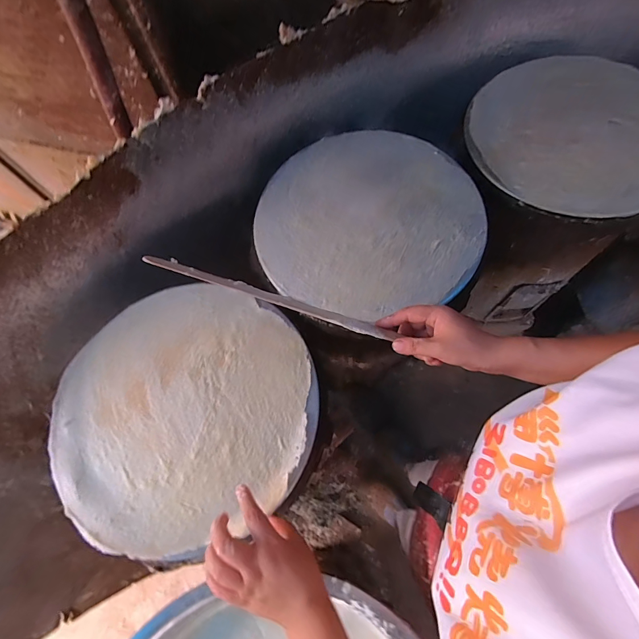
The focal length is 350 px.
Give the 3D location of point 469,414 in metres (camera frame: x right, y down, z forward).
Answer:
(0.516, 0.327, 1.212)

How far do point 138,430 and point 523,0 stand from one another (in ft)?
3.42

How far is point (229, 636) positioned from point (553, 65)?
1.16 m

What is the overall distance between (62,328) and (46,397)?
15.5 centimetres

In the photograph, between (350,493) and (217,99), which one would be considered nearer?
(217,99)

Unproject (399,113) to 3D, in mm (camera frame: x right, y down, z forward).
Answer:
(181, -465, 799)

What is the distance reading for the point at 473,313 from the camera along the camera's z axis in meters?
1.01

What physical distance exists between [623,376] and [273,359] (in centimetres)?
39.3

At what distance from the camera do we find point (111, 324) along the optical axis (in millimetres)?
570

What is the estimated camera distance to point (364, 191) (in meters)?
0.60

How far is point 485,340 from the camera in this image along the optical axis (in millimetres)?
400

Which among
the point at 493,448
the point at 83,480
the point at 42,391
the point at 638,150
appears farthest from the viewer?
the point at 42,391

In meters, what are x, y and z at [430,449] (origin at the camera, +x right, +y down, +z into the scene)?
(0.378, 0.446, 1.208)

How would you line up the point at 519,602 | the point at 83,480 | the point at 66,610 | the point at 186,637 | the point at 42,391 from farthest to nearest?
1. the point at 66,610
2. the point at 42,391
3. the point at 186,637
4. the point at 83,480
5. the point at 519,602

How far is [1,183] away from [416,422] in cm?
171.6

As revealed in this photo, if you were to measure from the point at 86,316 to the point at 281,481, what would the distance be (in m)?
0.53

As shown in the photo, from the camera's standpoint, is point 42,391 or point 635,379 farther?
point 42,391

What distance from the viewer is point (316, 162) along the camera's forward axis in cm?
63.0

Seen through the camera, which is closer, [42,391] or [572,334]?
[42,391]

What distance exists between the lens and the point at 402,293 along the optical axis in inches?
21.22

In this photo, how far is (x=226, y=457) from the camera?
1.544 ft

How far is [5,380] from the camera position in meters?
0.62

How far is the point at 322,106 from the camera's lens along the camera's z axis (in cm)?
71.6
